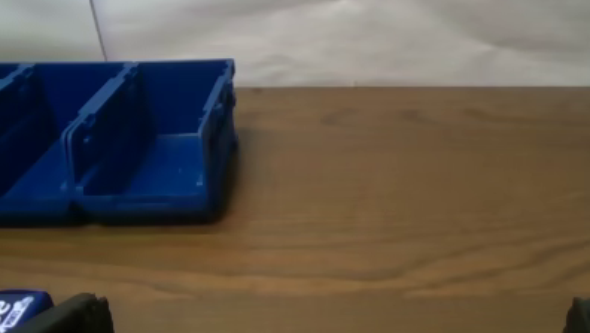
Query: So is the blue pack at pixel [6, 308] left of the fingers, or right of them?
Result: left
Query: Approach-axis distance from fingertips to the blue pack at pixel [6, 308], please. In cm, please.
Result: approx. 12.6cm
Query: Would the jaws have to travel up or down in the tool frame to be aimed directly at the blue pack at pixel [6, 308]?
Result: down
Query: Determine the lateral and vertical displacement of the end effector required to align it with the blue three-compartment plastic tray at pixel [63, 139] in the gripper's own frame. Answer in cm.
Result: left: 20.5cm / down: 8.5cm
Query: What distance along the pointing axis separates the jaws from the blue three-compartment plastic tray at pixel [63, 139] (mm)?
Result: approx. 233mm
